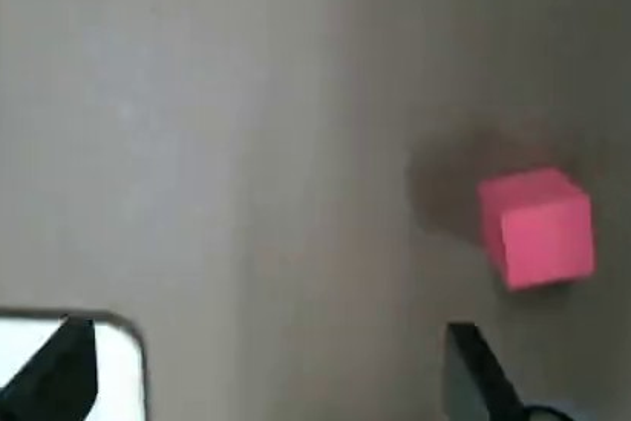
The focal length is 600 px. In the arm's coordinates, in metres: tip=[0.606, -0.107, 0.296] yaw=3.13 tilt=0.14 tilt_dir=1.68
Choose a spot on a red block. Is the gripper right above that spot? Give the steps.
Red block: pixel (536, 215)
Spot straight below the gripper: (294, 100)
Error right in the picture: about 0.166 m
Error up in the picture: about -0.068 m
Picture right, in the arm's axes = (cos(yaw), sin(yaw)) = (cos(3.13), sin(3.13)) = (-1.000, 0.012)
Picture up, in the arm's axes = (-sin(yaw), cos(yaw)) = (-0.012, -1.000)
Move = error right * picture right + error up * picture up = 0.166 * (-1.000, 0.012) + (-0.068) * (-0.012, -1.000) = (-0.165, 0.070) m
New position = tip + move = (0.606, -0.107) + (-0.165, 0.070) = (0.441, -0.037) m
Distance to move = sqrt((-0.165)^2 + 0.070^2) = 0.179 m
Lined up (within 0.02 m)? 0.179 >= 0.02, so no
